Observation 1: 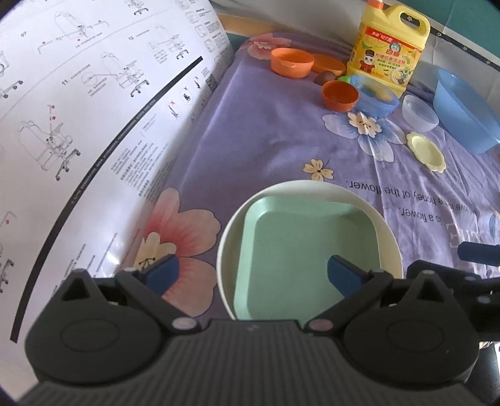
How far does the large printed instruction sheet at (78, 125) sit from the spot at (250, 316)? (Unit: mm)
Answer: ~275 millimetres
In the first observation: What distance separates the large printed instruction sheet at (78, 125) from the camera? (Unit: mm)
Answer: I'd estimate 203 millimetres.
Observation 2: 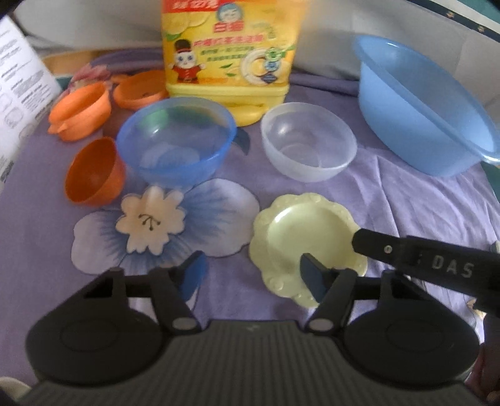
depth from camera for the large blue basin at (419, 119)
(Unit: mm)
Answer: 184 millimetres, roughly.
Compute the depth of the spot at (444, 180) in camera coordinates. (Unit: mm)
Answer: About 245 millimetres.
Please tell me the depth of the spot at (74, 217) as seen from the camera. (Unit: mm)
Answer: Estimated at 176 millimetres.
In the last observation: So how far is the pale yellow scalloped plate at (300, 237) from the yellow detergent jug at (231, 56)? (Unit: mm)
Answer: approx 191 millimetres
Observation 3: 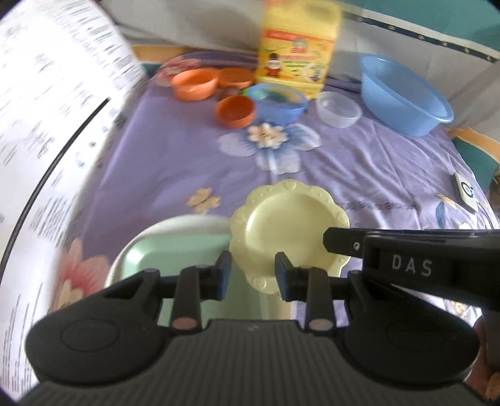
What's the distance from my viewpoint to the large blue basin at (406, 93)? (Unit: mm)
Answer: The camera is 513 millimetres from the large blue basin at (406, 93).
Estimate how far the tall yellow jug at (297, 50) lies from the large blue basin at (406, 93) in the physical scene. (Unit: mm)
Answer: Roughly 385 millimetres in a straight line.
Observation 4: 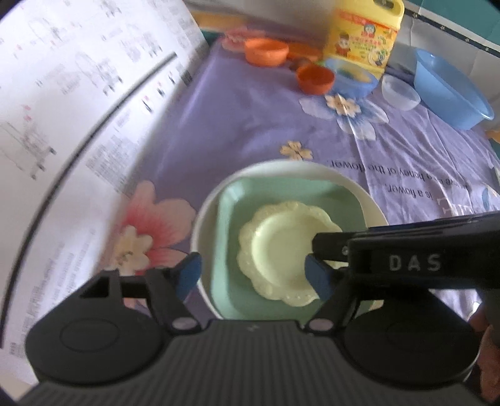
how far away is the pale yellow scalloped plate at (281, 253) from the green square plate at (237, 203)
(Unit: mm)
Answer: Somewhere around 65 millimetres.
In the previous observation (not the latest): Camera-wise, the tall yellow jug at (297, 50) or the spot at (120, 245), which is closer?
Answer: The spot at (120, 245) is closest.
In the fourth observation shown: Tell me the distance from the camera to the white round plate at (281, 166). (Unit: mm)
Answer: Approximately 243 millimetres.
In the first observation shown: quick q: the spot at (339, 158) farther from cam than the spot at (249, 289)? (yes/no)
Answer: yes
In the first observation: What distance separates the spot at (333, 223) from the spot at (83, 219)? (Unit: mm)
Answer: ~272 millimetres
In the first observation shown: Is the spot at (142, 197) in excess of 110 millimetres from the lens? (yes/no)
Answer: yes
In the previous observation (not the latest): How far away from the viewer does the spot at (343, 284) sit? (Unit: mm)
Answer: Maybe 92 millimetres.
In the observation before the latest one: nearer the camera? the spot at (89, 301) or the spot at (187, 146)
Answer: The spot at (89, 301) is nearer.
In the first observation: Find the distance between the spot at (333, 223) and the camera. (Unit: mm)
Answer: Its depth is about 238 millimetres.
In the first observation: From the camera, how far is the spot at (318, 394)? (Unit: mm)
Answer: Depth: 35 millimetres.
